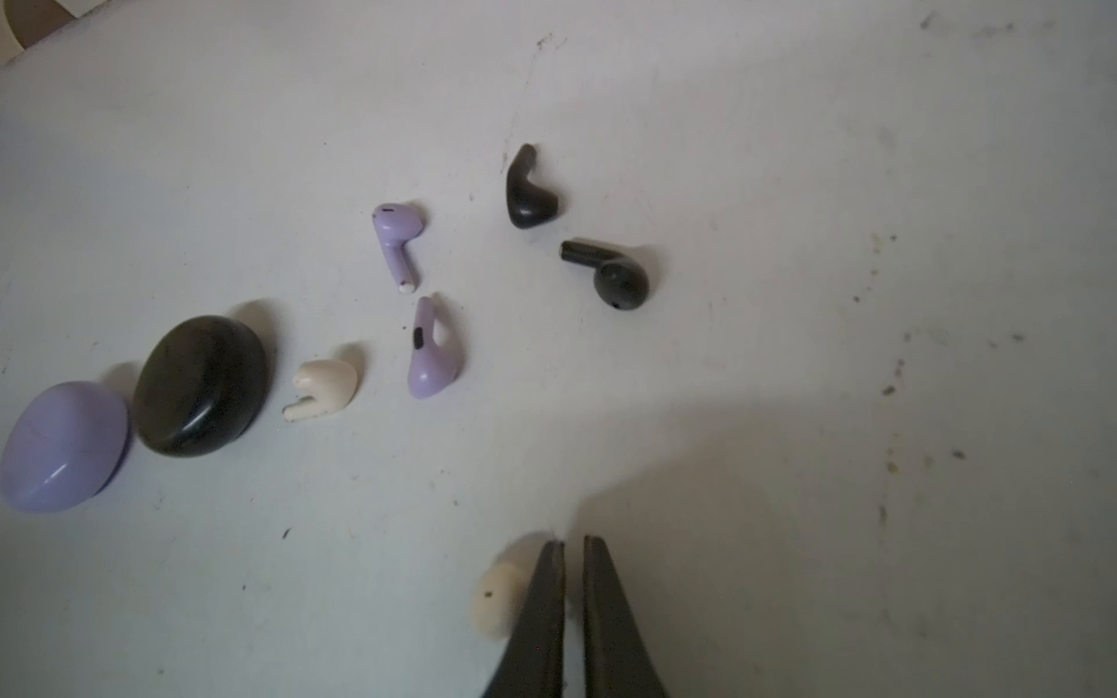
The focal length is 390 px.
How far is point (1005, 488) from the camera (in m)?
0.080
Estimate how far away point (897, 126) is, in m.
0.105
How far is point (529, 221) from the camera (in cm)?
12.4
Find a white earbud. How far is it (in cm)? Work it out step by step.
Position in the image: (323, 384)
Edge pixels: (314, 360), (324, 415)
Size in the image = √((324 - 314)² + (415 - 360)²) = 56 px
Real size ≈ 2.0 cm
Depth = focal length × real size / size in the image = 390 × 2.0 / 56 = 13.9 cm
